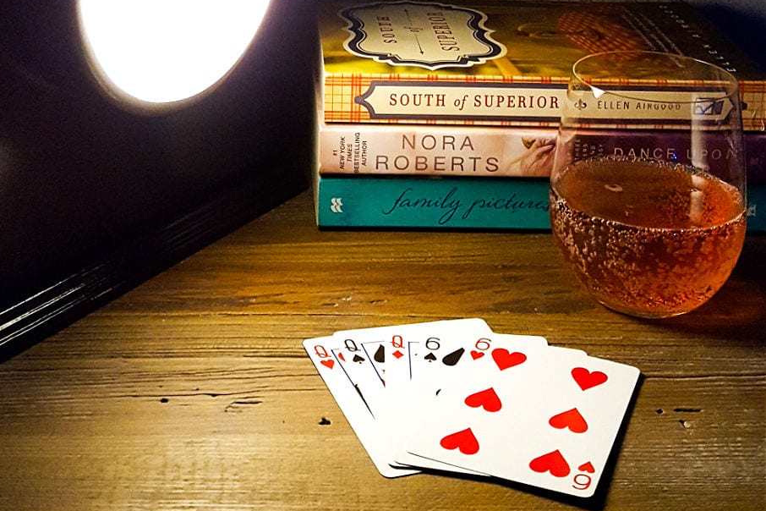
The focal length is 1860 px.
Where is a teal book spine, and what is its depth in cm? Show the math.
Position in the image: (433, 203)
Edge pixels: (317, 201), (546, 203)
Size in pixels = sqrt((546 - 317)**2 + (203 - 201)**2) = 229 px
Real size ~ 10.8 cm
Distance from the camera = focal length * real size / size in pixels = 1860 * 10.8 / 229 = 87.7 cm
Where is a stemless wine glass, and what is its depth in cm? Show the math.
Position in the image: (648, 181)
Edge pixels: (646, 52), (653, 315)
Size in pixels = sqrt((653 - 646)**2 + (315 - 52)**2) = 263 px
Real size ~ 11.3 cm
Distance from the camera = focal length * real size / size in pixels = 1860 * 11.3 / 263 = 79.9 cm
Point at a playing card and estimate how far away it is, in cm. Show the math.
Position in the image: (529, 420)
Edge pixels: (407, 436), (628, 403)
Size in pixels = sqrt((628 - 407)**2 + (436 - 403)**2) = 223 px
Real size ~ 8.8 cm
Distance from the camera = focal length * real size / size in pixels = 1860 * 8.8 / 223 = 73.4 cm
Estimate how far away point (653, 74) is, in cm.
84.6
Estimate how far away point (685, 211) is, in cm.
79.4
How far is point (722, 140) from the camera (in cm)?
79.1
